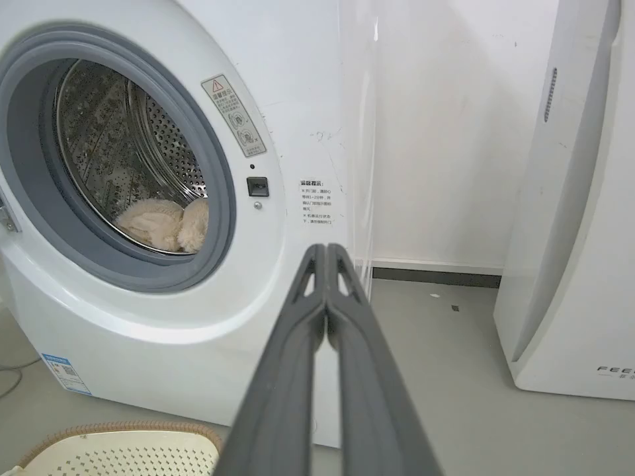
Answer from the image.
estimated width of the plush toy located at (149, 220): 81 mm.
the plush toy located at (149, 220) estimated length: 122 mm.
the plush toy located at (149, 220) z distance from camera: 569 mm.
